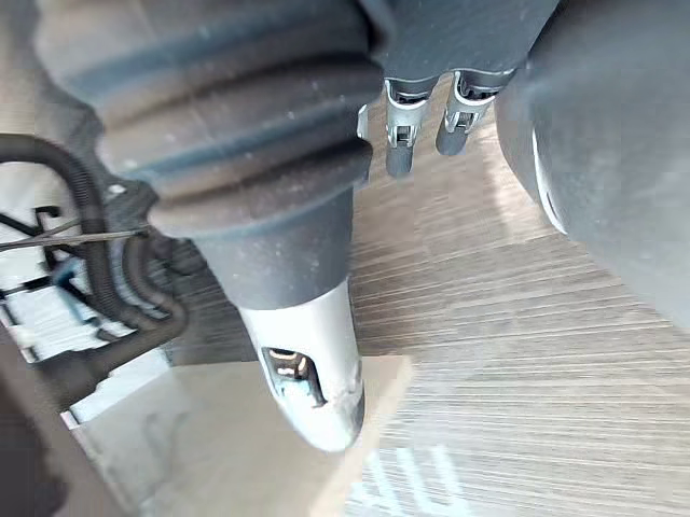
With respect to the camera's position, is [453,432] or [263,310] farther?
[453,432]

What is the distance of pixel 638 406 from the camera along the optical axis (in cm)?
56.5

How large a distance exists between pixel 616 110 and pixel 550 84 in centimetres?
3.5

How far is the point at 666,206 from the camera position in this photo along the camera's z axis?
104 mm

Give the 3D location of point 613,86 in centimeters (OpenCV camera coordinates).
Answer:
(9.5, -6.3, 10.9)

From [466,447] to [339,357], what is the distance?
82.3 cm

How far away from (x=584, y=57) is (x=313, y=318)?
14.1 cm

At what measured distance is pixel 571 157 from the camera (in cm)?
13.9

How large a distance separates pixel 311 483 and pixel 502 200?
576mm

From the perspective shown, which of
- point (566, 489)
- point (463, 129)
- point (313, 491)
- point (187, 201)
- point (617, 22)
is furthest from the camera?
point (566, 489)

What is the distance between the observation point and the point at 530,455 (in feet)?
2.239

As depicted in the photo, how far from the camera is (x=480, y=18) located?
0.216 feet

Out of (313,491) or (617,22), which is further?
(313,491)

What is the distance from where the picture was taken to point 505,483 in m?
0.728

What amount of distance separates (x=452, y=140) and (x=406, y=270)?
20.36 inches

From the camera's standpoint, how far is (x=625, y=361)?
0.556 m

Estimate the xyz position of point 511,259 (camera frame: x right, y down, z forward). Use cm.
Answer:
(31.9, -2.1, 59.5)

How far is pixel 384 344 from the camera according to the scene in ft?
2.531

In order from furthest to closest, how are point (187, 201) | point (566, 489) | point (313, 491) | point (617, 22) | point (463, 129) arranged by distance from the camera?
point (566, 489) → point (313, 491) → point (463, 129) → point (617, 22) → point (187, 201)

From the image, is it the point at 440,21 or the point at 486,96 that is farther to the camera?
the point at 486,96

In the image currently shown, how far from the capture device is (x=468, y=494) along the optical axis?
78.3 cm

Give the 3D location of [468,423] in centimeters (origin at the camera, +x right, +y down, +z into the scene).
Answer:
(29.4, 34.6, 72.8)

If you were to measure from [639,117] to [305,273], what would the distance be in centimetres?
12.4
